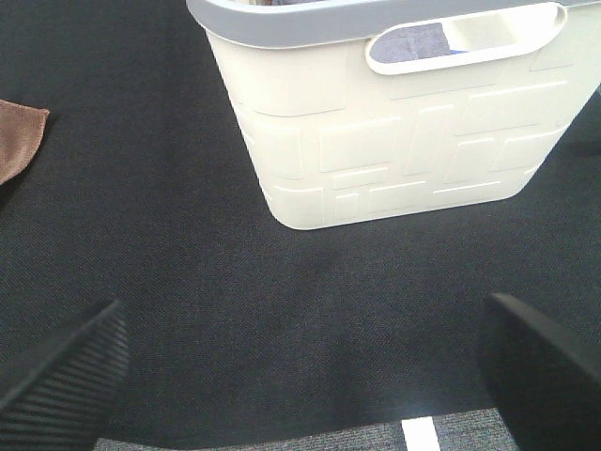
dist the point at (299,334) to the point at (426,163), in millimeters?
It's about 153 millimeters.
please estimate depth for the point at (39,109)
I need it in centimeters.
46.9 centimeters.
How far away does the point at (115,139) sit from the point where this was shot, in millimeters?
Estimated at 450 millimeters.
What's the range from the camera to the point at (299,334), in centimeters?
Depth: 34.3 centimeters.
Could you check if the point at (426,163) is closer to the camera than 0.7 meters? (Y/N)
Y.
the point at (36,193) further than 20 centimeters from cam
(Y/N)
Y.
